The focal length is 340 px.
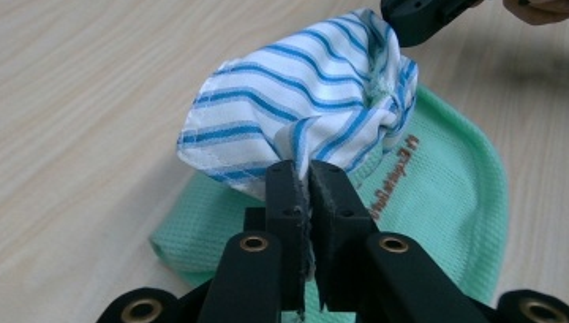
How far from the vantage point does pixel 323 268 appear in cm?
8.1

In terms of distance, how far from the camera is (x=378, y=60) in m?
0.156

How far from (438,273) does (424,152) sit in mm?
158

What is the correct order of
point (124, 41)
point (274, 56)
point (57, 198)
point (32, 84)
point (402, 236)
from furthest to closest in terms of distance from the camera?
point (124, 41), point (32, 84), point (57, 198), point (274, 56), point (402, 236)

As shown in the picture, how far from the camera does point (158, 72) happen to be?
0.700 ft

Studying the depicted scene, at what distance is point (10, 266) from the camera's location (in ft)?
0.453

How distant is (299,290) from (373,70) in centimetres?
11.0

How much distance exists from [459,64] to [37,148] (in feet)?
0.929

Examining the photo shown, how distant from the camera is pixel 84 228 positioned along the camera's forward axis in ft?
0.498

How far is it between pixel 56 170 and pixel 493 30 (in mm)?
340

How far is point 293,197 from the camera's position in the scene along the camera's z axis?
0.084 meters

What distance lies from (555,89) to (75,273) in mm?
332

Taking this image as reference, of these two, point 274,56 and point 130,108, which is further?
point 130,108

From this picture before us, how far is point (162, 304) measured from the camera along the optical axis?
5.8 cm

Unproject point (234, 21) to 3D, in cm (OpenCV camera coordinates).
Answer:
(-3.7, -10.3, 25.3)

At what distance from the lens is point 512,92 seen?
254 mm

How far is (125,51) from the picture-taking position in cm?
21.9

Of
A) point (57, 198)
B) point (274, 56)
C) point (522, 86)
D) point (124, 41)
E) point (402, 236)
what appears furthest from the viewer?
point (522, 86)

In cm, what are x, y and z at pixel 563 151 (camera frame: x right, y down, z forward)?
(18.1, -0.7, 22.8)

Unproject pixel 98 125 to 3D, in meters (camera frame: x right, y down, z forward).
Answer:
(-0.102, -0.019, 0.184)

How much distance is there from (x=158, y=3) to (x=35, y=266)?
0.197 metres

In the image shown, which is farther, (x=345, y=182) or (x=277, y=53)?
(x=277, y=53)

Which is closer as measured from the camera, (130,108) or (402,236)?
(402,236)
